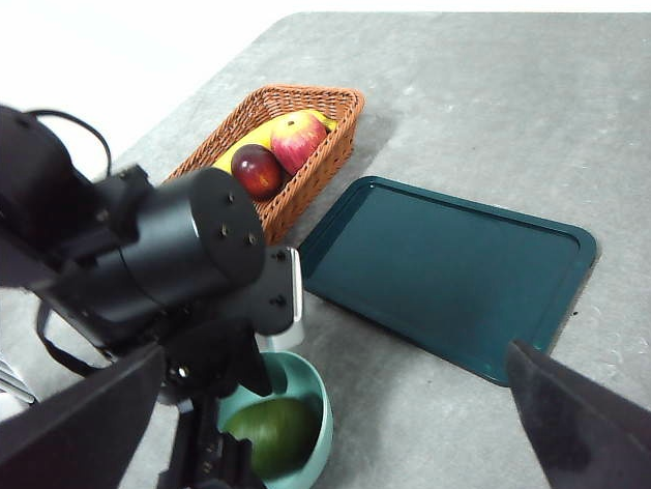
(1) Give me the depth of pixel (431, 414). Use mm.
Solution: 359 mm.
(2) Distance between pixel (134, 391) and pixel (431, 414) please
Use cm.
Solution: 29.7 cm.
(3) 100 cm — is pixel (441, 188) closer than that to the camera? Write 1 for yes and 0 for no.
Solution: 1
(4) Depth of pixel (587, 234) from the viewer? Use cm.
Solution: 40.1 cm.
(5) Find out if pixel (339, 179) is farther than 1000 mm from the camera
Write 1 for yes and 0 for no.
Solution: 0
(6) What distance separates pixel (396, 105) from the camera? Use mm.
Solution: 633 mm.
